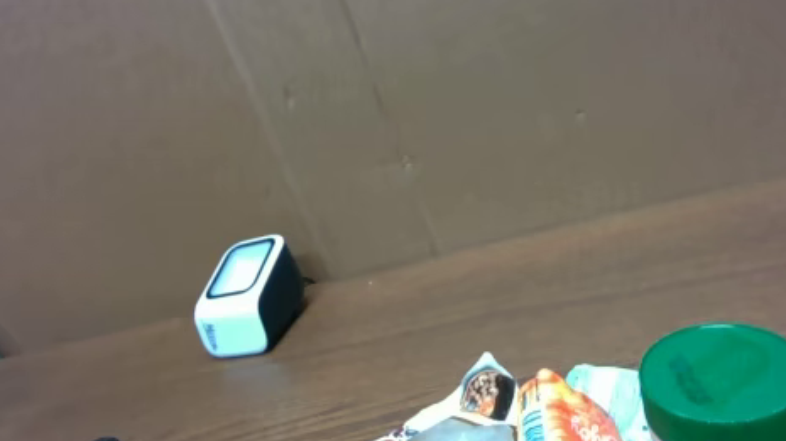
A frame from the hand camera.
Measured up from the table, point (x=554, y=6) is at 22.3 cm.
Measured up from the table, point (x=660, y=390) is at 8.5 cm.
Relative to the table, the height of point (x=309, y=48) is 26.5 cm.
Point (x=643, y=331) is 0.0 cm above the table.
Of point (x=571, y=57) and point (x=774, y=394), point (x=571, y=57) is higher.
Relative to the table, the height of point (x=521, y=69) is 17.7 cm.
